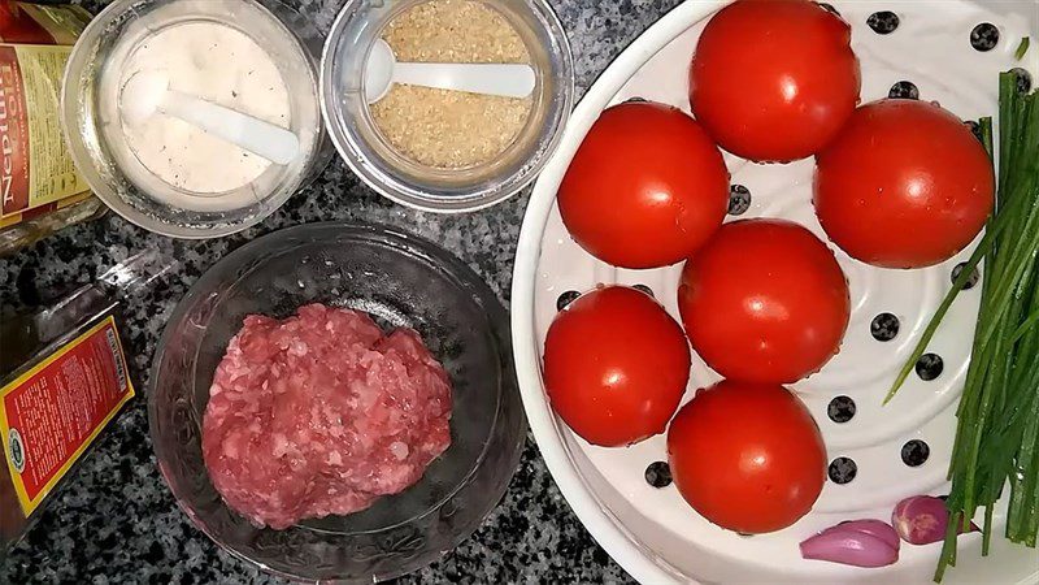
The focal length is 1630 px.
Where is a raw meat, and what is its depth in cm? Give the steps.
Location: (322, 416)
Opposite edges: (203, 450), (447, 377)
Size in pixels = sqrt((447 - 203)^2 + (450 - 377)^2) = 255 px
True size ≈ 9.4 cm
Depth = focal length * true size / size in pixels = 1630 * 9.4 / 255 = 60.1 cm
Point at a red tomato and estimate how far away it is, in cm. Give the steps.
Location: (903, 185)
Opposite edges: (816, 193), (994, 177)
Size in pixels = sqrt((994 - 816)^2 + (193 - 177)^2) = 179 px
True size ≈ 6.4 cm
Depth = focal length * true size / size in pixels = 1630 * 6.4 / 179 = 58.3 cm
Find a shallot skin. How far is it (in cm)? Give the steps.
Location: (855, 544)
Opposite edges: (800, 546), (898, 542)
Size in pixels = sqrt((898 - 800)^2 + (546 - 542)^2) = 98 px
True size ≈ 3.9 cm
Depth = focal length * true size / size in pixels = 1630 * 3.9 / 98 = 64.9 cm
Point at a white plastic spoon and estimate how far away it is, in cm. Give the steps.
Location: (205, 117)
Opposite edges: (124, 87), (299, 151)
Size in pixels = sqrt((299 - 124)^2 + (151 - 87)^2) = 186 px
True size ≈ 6.6 cm
Depth = focal length * true size / size in pixels = 1630 * 6.6 / 186 = 57.8 cm
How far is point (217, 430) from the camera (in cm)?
60.8
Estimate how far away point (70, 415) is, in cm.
58.1
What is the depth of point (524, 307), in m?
0.60
